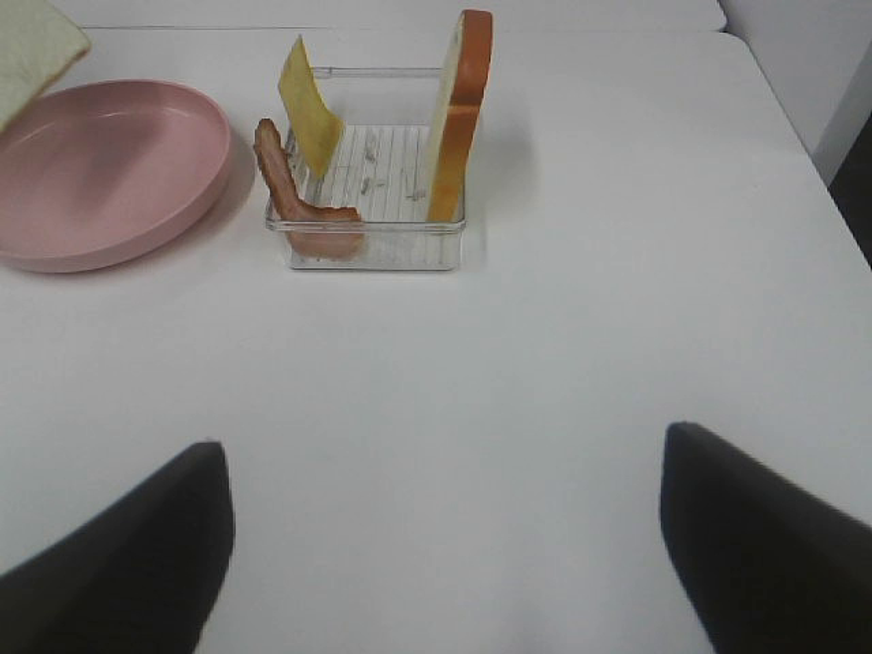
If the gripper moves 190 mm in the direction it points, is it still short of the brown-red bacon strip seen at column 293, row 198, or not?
Yes

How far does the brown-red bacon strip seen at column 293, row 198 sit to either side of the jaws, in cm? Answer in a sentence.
The side offset from the fingertips to the brown-red bacon strip seen at column 293, row 198 works out to 8.9 cm left.

